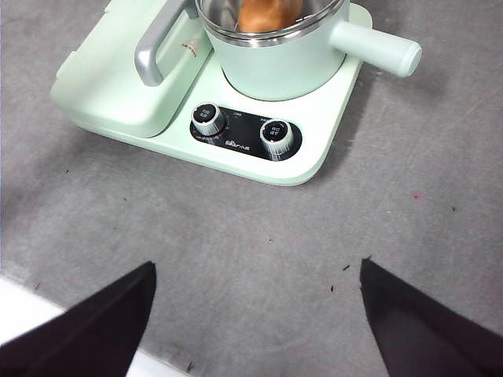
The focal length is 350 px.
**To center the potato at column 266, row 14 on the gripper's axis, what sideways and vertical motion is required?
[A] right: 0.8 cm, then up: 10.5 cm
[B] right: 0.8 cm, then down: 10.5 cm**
[A] right: 0.8 cm, then up: 10.5 cm

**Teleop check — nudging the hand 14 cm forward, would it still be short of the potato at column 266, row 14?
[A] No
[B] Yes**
[B] Yes

